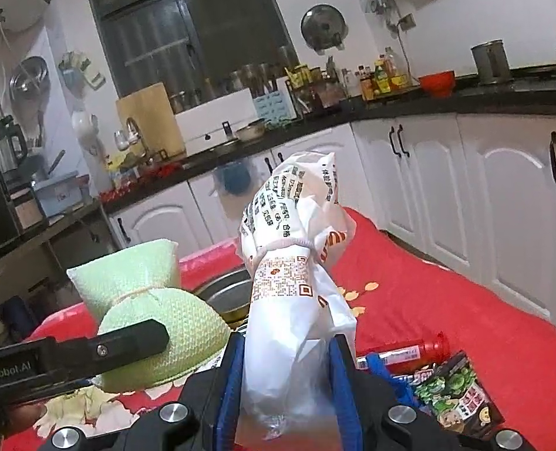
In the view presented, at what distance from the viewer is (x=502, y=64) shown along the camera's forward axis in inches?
39.00

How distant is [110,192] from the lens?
161.9 centimetres

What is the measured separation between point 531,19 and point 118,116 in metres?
2.204

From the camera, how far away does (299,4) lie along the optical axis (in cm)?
204.2

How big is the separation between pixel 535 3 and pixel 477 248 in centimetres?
94.7

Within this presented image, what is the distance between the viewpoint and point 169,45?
2.150 metres

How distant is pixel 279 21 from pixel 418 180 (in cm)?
151.9

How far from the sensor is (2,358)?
0.101m

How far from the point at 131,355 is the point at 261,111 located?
6.986ft

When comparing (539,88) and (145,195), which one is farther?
(145,195)

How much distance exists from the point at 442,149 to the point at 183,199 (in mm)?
1144

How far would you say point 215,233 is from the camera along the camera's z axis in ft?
5.597

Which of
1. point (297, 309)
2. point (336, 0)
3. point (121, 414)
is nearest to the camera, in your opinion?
point (297, 309)

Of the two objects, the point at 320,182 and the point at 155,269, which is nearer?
the point at 320,182

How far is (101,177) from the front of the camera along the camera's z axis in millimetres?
1967

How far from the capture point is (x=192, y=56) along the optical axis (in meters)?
2.160

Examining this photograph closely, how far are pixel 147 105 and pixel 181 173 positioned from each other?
0.716m

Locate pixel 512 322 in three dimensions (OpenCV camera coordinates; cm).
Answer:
(22.3, 8.8, 28.0)

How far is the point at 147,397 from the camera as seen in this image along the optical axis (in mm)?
357

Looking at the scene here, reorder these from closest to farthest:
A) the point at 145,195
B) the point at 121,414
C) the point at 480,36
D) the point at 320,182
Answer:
the point at 320,182 < the point at 121,414 < the point at 480,36 < the point at 145,195

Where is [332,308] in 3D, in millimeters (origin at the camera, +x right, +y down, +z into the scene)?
(20, 30, 128)

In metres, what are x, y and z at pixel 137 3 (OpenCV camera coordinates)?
(-0.984, -1.576, 2.034)

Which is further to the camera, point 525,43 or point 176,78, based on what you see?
point 176,78
